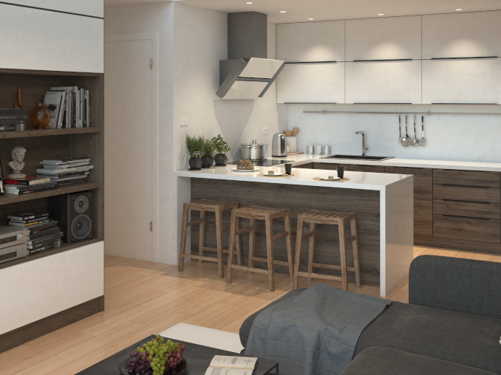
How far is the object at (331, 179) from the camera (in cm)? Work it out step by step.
Edges: (312, 178), (349, 180)
True size: about 30.0 cm
Size in the image = sqrt((349 - 312)^2 + (180 - 178)^2) = 37 px
Focal length: about 660 px
Distance from the camera = focal length * true size / size in the image = 660 * 30.0 / 37 = 535.1 cm
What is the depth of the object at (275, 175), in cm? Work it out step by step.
Edges: (259, 173), (295, 176)
True size: about 31.5 cm
Size in the image = sqrt((295 - 259)^2 + (176 - 173)^2) = 36 px
Distance from the camera = focal length * true size / size in the image = 660 * 31.5 / 36 = 577.5 cm
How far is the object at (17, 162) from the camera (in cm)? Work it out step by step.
Edges: (17, 146), (16, 179)
True size: about 21.5 cm
Size in the image = sqrt((17 - 16)^2 + (179 - 146)^2) = 33 px
Distance from the camera = focal length * true size / size in the image = 660 * 21.5 / 33 = 430.0 cm
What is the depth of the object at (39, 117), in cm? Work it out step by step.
Edges: (39, 102), (39, 128)
True size: about 17.5 cm
Size in the image = 128 - 102 = 26 px
Distance from the camera = focal length * true size / size in the image = 660 * 17.5 / 26 = 444.2 cm
